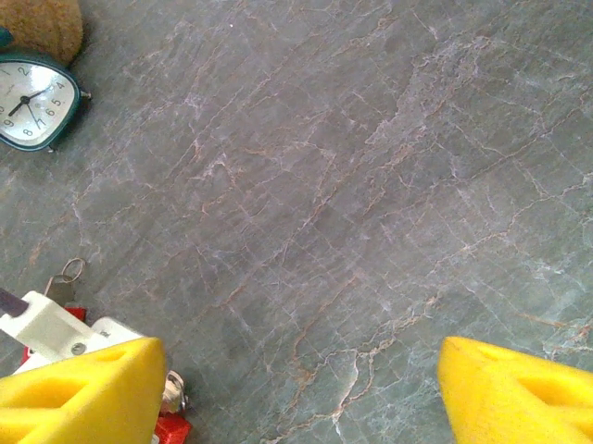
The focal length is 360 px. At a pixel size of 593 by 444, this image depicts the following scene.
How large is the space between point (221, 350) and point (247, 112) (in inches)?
6.86

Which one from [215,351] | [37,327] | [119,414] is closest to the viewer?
[119,414]

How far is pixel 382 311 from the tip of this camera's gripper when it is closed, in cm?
12.3

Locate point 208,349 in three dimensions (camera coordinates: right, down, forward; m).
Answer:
(-0.062, 0.088, 0.242)

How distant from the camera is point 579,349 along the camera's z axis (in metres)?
0.168

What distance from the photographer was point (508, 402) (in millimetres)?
64

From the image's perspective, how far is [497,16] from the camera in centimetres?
22.3

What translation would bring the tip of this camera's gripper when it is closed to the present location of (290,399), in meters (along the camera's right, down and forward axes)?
(-0.006, 0.072, 0.120)

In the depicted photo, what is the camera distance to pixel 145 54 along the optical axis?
34.5cm

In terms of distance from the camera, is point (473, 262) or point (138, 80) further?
point (138, 80)

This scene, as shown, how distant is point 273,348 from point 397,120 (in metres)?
0.164

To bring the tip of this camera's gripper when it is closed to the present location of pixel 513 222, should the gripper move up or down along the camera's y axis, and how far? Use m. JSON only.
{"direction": "up", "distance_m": 0.033}

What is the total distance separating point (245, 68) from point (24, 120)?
0.215 m

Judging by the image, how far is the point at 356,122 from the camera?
24.2 cm

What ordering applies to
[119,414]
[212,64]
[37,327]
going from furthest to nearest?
[212,64], [37,327], [119,414]

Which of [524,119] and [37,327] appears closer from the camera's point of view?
[37,327]

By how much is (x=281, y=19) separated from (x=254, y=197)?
0.150m

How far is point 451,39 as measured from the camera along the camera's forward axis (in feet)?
0.755

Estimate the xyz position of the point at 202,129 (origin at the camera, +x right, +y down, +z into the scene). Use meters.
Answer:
(-0.079, -0.073, 0.293)

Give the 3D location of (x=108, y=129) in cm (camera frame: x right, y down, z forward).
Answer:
(-18.0, -8.4, 33.9)

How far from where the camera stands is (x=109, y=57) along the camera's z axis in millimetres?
366

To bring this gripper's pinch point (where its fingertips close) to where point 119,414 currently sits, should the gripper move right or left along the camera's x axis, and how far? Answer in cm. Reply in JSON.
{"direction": "left", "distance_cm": 3.7}

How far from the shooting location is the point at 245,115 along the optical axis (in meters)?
0.280

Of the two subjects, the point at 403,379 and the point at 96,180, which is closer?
the point at 403,379

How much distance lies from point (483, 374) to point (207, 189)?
0.776 ft

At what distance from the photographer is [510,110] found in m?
0.206

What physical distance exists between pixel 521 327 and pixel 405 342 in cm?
5.7
